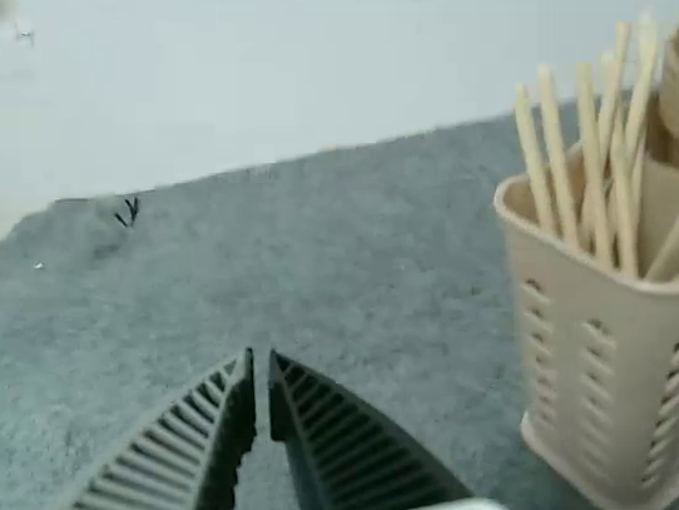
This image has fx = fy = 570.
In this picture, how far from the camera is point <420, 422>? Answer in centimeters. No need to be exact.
around 30 centimeters
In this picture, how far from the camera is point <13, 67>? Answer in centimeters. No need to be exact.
around 50 centimeters
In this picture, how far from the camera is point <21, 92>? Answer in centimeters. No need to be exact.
around 52 centimeters
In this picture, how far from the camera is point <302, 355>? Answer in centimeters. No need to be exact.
around 34 centimeters
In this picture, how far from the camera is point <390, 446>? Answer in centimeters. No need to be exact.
around 9 centimeters
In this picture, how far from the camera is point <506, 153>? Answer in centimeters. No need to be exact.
around 44 centimeters
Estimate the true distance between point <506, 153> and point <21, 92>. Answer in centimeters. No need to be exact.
around 44 centimeters
